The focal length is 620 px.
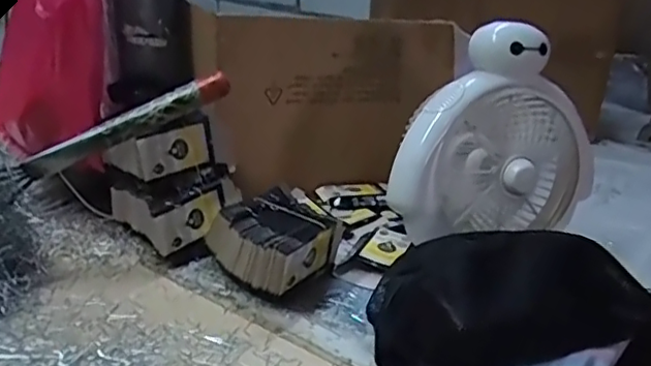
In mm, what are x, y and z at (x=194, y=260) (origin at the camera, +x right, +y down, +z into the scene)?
(-146, 86, 690)

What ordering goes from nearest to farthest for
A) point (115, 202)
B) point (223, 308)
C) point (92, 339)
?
point (92, 339) → point (223, 308) → point (115, 202)

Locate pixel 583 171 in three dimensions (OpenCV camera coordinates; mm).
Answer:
(309, -14, 740)

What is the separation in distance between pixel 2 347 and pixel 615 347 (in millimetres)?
544

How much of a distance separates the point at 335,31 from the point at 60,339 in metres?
0.492

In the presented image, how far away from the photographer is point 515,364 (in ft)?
1.817

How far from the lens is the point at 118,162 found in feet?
2.235

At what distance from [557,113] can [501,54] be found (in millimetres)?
100

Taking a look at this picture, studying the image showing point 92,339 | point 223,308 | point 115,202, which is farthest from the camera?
point 115,202

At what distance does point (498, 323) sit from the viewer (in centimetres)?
56.3

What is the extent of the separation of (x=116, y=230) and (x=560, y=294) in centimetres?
50.4

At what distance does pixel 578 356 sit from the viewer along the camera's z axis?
1.803 feet

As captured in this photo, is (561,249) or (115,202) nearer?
(561,249)

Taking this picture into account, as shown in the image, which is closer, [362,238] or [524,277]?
[524,277]

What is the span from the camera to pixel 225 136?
825 millimetres

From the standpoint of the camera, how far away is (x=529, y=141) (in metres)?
0.736

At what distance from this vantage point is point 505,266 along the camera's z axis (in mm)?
572

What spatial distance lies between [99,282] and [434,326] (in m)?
0.342

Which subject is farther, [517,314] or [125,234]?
[125,234]

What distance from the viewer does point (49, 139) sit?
2.380ft

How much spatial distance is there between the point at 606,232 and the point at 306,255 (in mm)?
477

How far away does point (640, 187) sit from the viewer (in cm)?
106.1

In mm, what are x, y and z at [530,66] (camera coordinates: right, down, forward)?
(219, -124, 660)
